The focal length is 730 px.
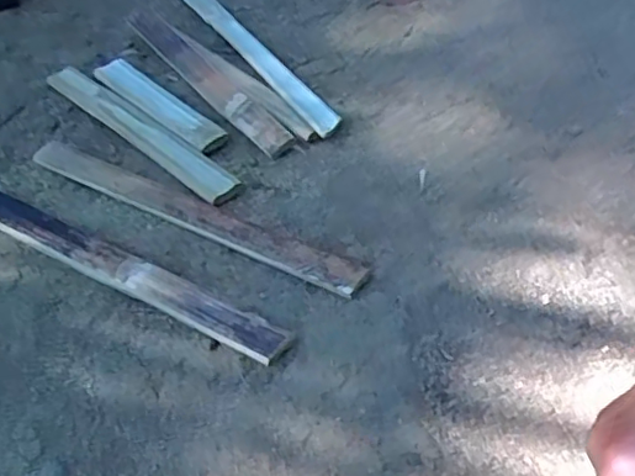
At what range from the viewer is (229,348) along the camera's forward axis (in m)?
0.555

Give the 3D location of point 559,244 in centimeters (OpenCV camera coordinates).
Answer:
(20.3, 0.6, 62.5)

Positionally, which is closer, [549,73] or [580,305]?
[580,305]

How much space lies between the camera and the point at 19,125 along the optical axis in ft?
2.619

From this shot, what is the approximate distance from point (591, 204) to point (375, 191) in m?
0.193

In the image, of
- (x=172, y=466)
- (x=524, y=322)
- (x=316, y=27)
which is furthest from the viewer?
(x=316, y=27)

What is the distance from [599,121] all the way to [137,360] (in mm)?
519

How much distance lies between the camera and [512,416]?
53.8cm

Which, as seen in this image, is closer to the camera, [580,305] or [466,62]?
[580,305]

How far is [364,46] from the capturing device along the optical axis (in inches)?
34.86

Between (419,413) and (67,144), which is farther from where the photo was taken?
(67,144)

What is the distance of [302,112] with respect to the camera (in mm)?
761

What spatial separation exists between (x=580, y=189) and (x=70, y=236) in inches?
18.14

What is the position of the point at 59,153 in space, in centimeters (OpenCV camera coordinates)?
(-26.3, -8.6, 74.3)

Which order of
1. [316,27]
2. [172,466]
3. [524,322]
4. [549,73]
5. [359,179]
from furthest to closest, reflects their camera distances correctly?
1. [316,27]
2. [549,73]
3. [359,179]
4. [524,322]
5. [172,466]

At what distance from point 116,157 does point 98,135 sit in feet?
0.160

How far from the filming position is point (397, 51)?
0.882 metres

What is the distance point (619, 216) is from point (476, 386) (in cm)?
22.1

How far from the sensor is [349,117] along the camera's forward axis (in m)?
0.790

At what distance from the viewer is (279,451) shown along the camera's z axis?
1.669 ft

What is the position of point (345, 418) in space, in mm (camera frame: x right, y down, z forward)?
(20, 127, 517)

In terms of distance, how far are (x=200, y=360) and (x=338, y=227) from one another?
0.599 feet

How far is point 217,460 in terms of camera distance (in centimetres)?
50.8
